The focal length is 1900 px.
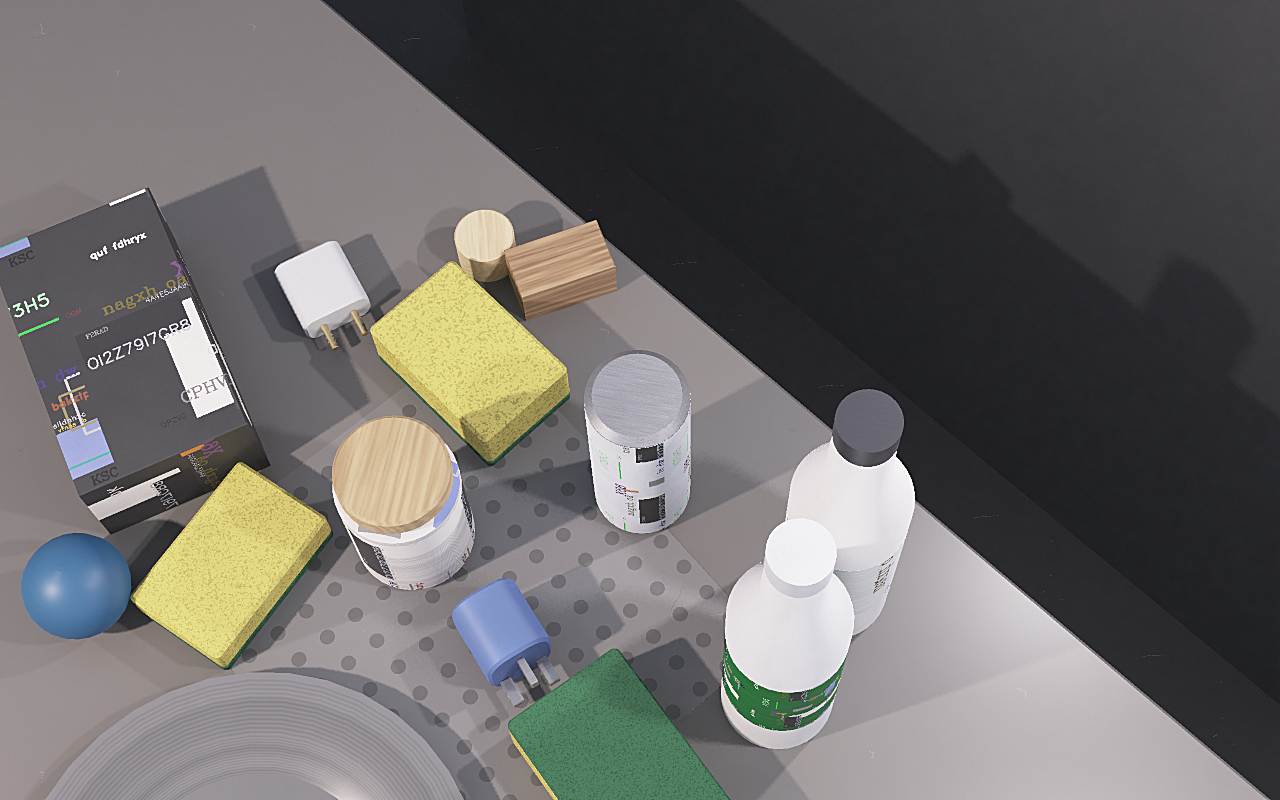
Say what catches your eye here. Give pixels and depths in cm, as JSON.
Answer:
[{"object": "bottle", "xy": [859, 497], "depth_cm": 86.8}, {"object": "can", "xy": [639, 440], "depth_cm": 93.1}]

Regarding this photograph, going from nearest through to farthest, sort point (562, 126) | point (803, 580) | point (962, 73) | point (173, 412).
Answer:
1. point (803, 580)
2. point (173, 412)
3. point (962, 73)
4. point (562, 126)

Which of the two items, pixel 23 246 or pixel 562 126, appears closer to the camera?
pixel 23 246

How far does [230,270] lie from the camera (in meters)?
1.124

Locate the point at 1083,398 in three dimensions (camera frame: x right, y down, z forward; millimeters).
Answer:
(360, -1, 1543)

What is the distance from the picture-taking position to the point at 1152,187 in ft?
4.125

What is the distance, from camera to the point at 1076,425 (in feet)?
5.204

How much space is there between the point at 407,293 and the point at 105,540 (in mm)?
225

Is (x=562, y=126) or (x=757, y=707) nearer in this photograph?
(x=757, y=707)

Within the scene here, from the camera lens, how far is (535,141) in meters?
1.930

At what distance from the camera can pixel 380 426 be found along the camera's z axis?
3.182ft

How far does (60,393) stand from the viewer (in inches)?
40.39

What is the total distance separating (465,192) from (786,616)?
412 mm

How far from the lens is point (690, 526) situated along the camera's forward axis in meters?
1.053

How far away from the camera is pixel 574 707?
38.56 inches

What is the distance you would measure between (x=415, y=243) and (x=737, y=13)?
48.7cm

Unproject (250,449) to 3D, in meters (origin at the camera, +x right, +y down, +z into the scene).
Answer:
(-0.214, 0.027, 1.044)

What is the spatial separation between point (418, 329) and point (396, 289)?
0.207ft
